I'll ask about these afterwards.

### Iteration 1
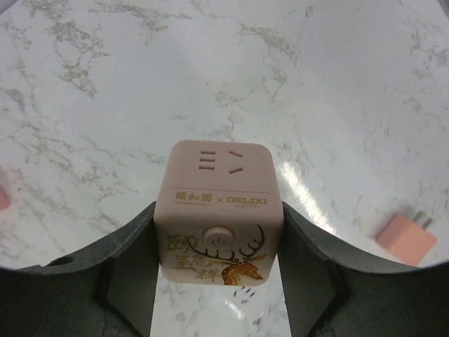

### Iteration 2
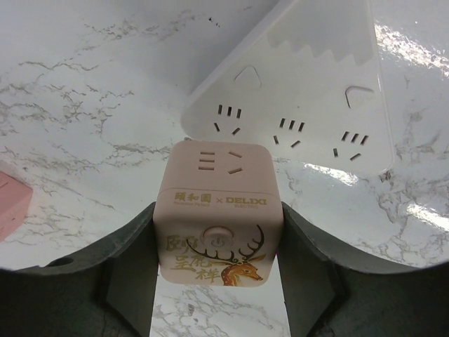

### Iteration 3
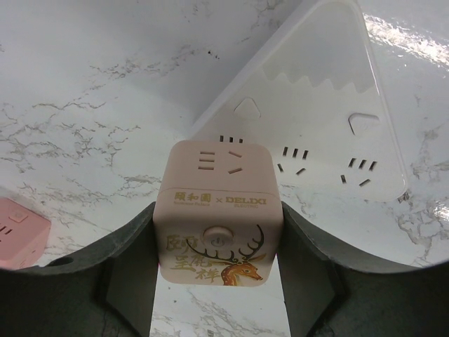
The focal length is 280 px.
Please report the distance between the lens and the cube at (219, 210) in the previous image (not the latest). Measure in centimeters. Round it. About 11 cm
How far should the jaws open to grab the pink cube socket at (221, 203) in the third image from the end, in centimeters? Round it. About 5 cm
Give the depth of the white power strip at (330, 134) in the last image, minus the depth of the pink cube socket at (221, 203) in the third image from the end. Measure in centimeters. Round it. 5 cm
